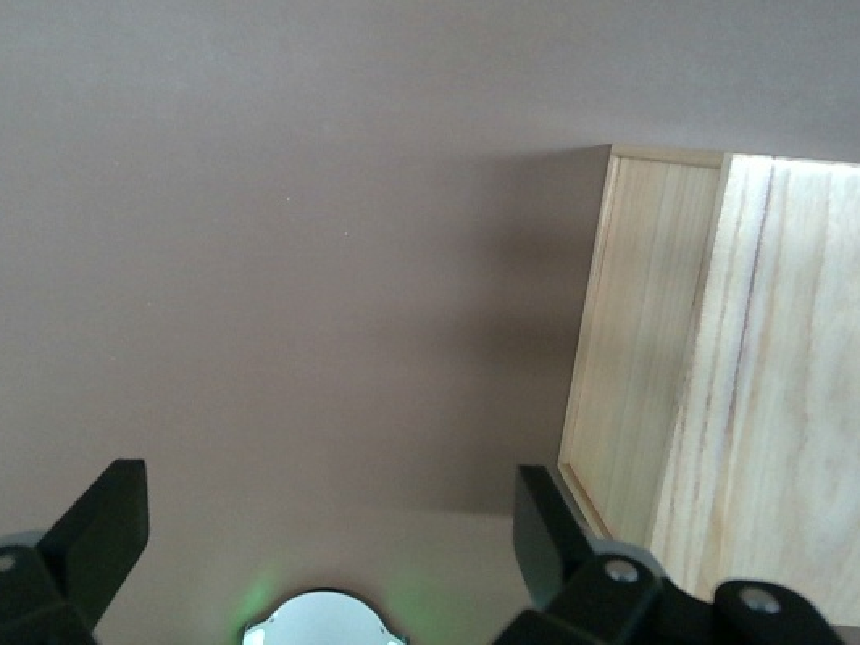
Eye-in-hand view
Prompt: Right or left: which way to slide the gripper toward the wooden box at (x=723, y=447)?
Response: right

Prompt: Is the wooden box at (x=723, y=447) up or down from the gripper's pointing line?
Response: down

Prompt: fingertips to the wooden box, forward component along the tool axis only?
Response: 10.7 inches

